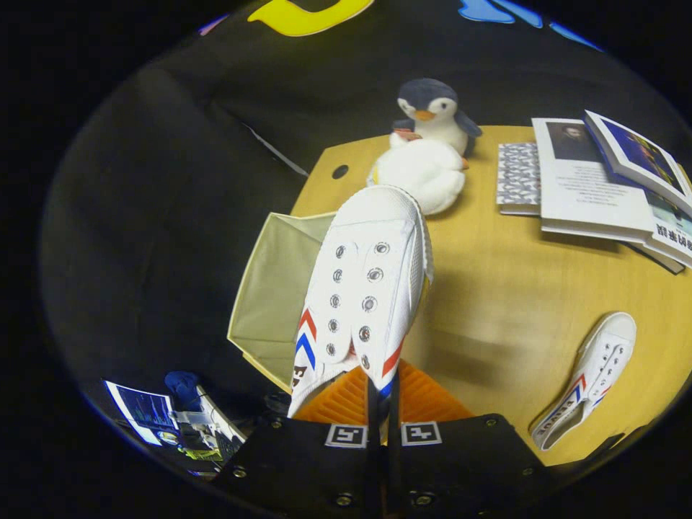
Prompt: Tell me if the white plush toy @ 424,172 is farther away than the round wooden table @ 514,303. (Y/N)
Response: Y

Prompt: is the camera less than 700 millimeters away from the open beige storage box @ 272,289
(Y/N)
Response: Y

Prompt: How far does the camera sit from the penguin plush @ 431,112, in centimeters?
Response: 28.6 centimeters

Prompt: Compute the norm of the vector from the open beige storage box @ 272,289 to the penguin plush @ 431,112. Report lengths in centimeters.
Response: 45.6 centimeters

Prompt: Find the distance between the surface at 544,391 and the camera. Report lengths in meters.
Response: 0.188 meters

